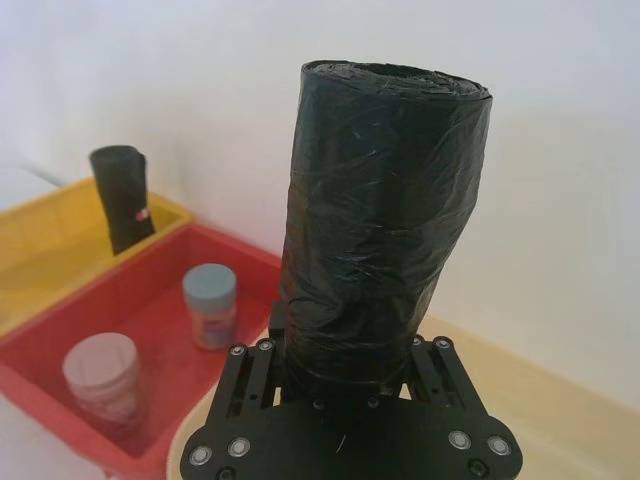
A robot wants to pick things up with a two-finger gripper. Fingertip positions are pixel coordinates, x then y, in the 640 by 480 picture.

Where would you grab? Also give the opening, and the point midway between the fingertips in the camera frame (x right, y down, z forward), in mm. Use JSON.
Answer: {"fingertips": [[174, 306], [247, 298]], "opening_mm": 71, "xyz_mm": [-111, 63, 395]}

